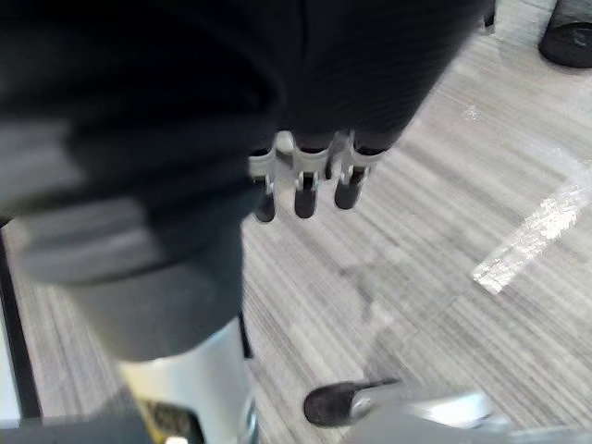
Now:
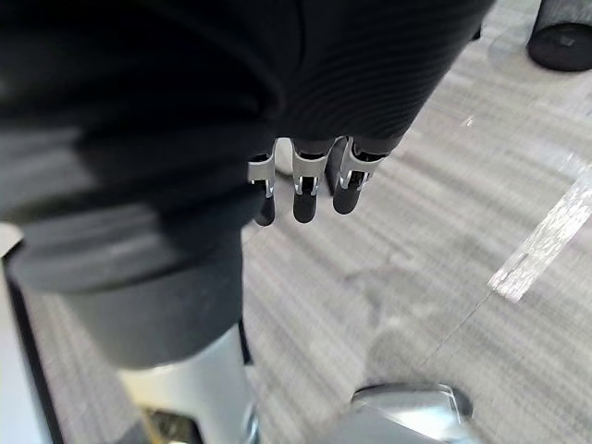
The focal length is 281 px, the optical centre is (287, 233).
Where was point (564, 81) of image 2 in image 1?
[569, 78]
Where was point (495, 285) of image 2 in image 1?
[477, 276]
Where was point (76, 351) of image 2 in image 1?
[59, 317]
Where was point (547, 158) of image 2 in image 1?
[542, 155]
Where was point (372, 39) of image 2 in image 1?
on the gripper
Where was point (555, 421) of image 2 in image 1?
[522, 410]
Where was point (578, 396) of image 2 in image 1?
[547, 388]
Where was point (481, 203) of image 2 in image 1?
[472, 196]
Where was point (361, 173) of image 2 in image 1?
on the gripper
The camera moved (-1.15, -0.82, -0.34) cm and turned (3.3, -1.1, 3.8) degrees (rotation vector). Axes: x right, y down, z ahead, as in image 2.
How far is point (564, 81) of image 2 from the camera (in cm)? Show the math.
In image 1: (569, 78)
Lens distortion: too large to triangulate
Depth by eye ≈ 59.4 cm
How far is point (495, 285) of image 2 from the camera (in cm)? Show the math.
In image 1: (477, 276)
Lens distortion: small
Without the rotation = (477, 276) rotated by (-3.3, 1.1, -3.8) degrees = (490, 280)
Shift in x = 490 − 495 = -5 px, too small to triangulate
Depth by eye ≈ 48.9 cm
